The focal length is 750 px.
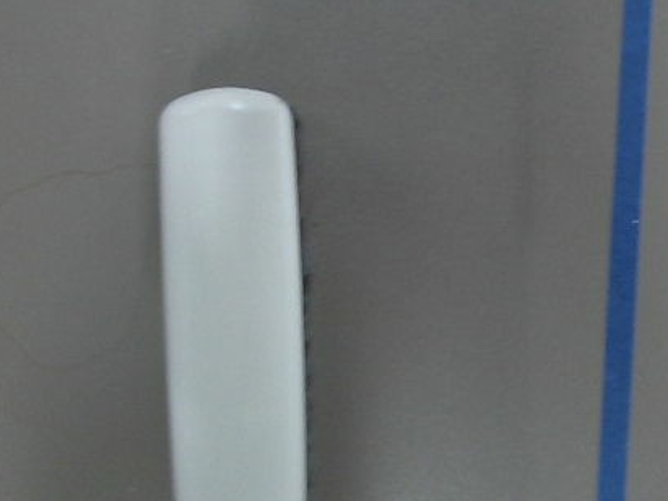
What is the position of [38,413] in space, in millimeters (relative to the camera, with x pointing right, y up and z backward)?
(-106, -58, -274)

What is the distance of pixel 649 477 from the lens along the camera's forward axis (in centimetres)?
26.6

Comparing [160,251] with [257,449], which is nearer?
[257,449]

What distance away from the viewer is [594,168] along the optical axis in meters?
0.260

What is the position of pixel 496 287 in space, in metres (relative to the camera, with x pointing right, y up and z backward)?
(0.057, -0.013, -0.264)

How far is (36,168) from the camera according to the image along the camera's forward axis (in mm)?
268

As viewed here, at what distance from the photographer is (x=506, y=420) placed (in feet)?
0.876

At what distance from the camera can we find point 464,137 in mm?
261

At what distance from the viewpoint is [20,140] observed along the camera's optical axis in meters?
0.268

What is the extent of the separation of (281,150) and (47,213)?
10.4 centimetres

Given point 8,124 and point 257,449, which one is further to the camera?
point 8,124

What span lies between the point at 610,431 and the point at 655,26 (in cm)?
14.3

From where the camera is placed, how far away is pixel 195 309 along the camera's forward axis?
21.5 centimetres

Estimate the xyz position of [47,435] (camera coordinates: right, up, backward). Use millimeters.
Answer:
(-102, -66, -275)

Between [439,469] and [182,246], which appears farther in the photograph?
[439,469]

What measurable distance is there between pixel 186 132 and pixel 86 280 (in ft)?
0.283

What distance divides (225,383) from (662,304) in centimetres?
15.4

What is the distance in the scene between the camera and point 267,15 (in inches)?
10.28

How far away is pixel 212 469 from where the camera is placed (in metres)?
0.218

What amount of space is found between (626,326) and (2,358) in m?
0.222

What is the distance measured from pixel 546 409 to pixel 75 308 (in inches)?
6.72
